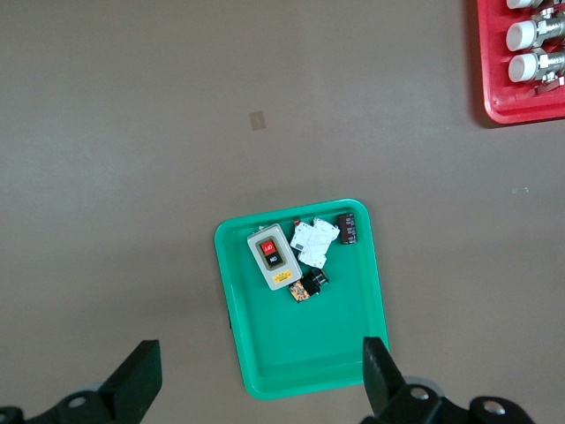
Grasp planning: width of the green tray? -> 264 mm
